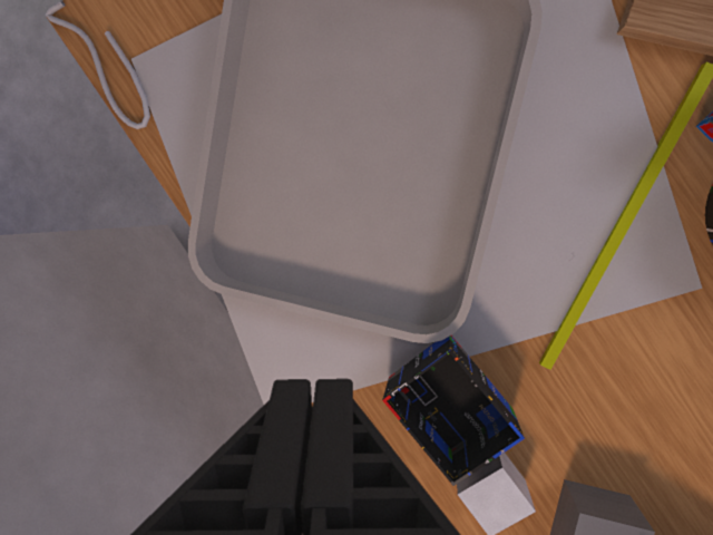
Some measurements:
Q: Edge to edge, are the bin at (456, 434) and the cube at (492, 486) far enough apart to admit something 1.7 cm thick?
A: No.
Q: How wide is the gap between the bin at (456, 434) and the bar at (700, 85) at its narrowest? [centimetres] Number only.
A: 3.8
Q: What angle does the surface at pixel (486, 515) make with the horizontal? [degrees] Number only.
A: 0
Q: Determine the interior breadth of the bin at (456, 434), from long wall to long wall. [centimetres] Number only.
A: 5.7
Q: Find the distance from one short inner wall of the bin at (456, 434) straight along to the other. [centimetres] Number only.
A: 7.4
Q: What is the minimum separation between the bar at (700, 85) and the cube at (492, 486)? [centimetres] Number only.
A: 7.2
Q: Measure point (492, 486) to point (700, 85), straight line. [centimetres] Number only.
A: 30.7
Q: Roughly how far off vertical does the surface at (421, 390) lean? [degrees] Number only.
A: 90
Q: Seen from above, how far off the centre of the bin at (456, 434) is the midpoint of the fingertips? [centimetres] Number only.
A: 10.8
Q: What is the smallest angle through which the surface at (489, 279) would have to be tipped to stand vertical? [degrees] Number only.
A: 90
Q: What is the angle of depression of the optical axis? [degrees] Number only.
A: 78
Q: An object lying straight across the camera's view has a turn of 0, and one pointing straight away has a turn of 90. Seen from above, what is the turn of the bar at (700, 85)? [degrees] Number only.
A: 66
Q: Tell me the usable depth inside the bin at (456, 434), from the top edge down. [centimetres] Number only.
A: 4.4
